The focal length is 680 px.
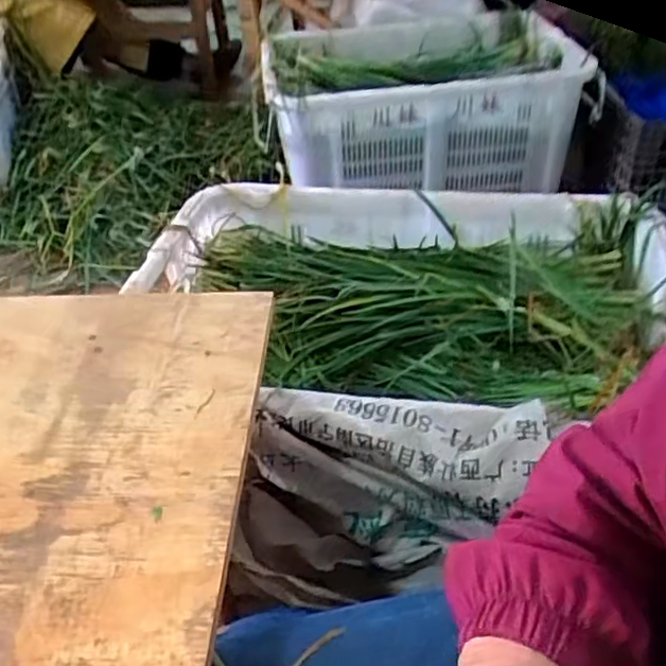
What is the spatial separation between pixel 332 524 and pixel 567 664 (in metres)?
0.553

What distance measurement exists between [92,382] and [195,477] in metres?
0.130

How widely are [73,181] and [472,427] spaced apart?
127.4 centimetres

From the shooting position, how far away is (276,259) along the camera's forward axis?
0.976m

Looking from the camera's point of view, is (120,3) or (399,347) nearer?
(399,347)

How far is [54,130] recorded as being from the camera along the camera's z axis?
1.632 m

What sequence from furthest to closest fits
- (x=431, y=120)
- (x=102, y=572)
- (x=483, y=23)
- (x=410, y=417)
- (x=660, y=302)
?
(x=483, y=23), (x=431, y=120), (x=660, y=302), (x=410, y=417), (x=102, y=572)

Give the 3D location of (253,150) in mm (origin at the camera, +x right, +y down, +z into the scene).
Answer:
(-187, -433, 1624)

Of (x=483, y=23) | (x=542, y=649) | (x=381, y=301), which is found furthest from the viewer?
(x=483, y=23)

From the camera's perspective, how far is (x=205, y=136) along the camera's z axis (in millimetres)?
1604

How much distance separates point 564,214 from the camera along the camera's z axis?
91.6cm

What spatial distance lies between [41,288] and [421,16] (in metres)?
0.992

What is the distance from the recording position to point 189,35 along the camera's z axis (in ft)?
6.102

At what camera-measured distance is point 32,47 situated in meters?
1.636

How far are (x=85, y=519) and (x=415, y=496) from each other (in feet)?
1.205

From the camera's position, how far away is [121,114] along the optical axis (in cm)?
166.9

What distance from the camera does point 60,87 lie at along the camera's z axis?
1.649m

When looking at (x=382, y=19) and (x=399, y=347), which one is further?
(x=382, y=19)

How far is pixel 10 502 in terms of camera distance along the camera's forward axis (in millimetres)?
421

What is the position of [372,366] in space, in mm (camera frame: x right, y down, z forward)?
(50, 42, 849)

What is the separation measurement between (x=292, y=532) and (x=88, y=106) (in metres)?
1.282

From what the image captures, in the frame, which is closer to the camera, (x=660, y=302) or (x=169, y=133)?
(x=660, y=302)

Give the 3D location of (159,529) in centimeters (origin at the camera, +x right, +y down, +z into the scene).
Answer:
(-10.1, 11.5, 39.7)
